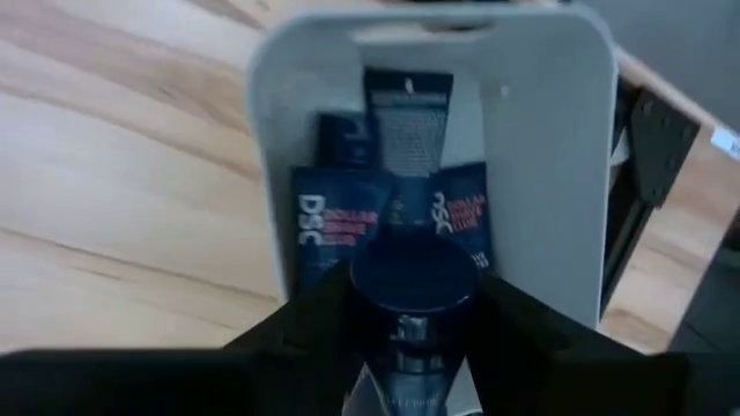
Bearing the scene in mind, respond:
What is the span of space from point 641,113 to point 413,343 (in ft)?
0.798

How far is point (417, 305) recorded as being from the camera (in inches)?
3.02

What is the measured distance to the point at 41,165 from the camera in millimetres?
169

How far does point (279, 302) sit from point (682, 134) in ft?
0.926

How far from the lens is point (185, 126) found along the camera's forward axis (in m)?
0.184

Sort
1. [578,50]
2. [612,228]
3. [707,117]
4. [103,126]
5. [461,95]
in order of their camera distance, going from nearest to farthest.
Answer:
1. [578,50]
2. [103,126]
3. [461,95]
4. [612,228]
5. [707,117]

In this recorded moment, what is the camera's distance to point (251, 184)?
0.648ft

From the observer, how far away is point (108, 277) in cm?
18.6

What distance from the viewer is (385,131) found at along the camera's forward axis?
187 millimetres

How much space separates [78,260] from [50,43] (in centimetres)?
9.9

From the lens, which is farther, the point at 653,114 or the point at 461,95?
the point at 653,114

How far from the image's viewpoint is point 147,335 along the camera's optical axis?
19.6 centimetres

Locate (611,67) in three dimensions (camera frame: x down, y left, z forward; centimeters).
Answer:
(-5.6, -9.4, 14.7)

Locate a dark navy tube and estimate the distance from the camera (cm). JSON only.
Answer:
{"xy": [414, 288], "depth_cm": 8.2}

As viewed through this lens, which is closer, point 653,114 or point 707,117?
point 653,114

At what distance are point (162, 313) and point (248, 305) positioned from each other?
43mm

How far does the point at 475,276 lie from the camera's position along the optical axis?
0.282ft

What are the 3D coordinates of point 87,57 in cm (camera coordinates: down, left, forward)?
(-6.9, 12.7, 16.7)
